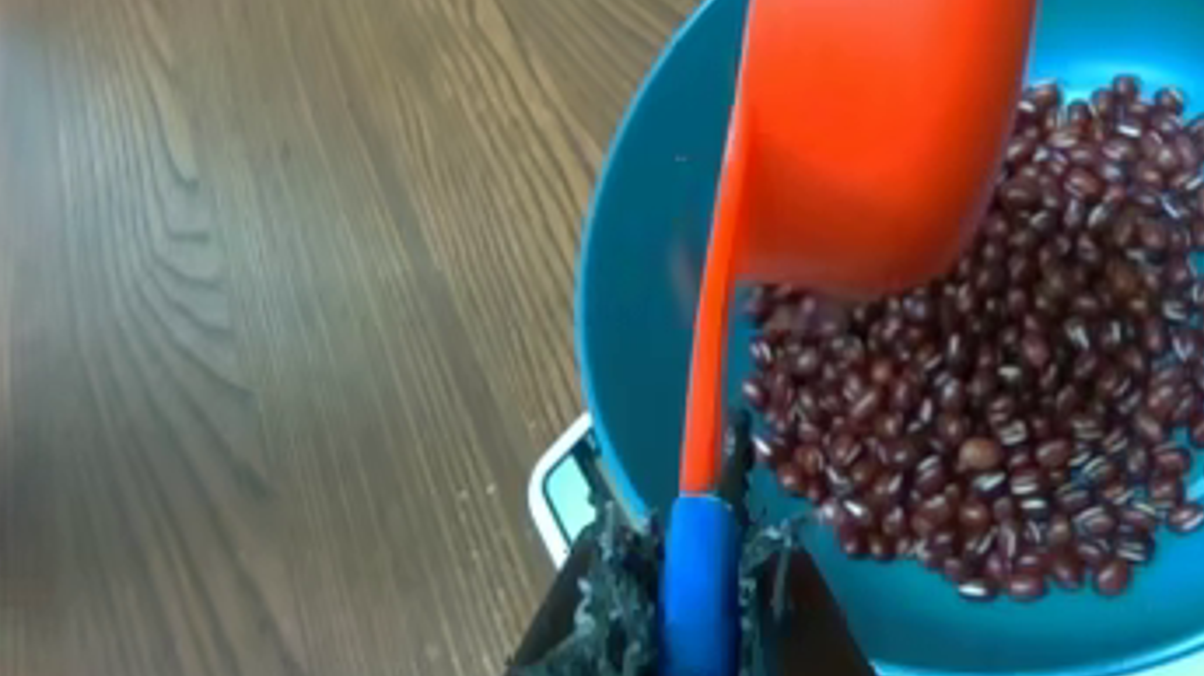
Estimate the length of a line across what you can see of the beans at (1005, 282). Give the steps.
Physical span ≈ 11.5 cm
Endpoints: (945, 578), (1046, 84)
Apparent span = √((1046 − 945)² + (578 − 84)²) = 504 px
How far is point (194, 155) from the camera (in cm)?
53.0
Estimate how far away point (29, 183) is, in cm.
59.6
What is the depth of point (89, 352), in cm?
49.2
